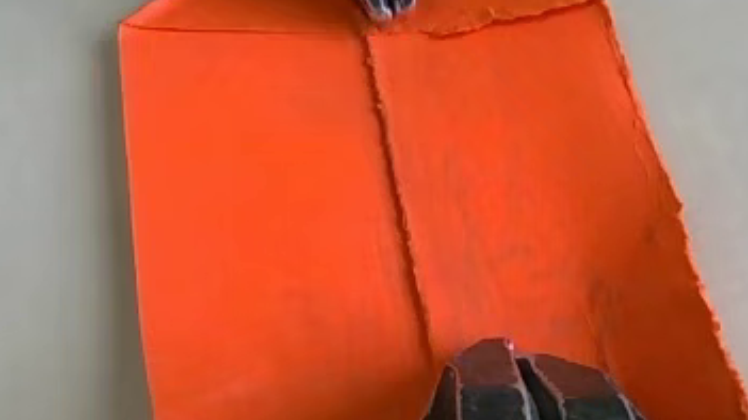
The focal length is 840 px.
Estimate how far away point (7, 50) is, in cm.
11.8
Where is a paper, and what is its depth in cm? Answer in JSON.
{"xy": [365, 203], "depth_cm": 11.3}
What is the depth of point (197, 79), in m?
0.117
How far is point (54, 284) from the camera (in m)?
0.106
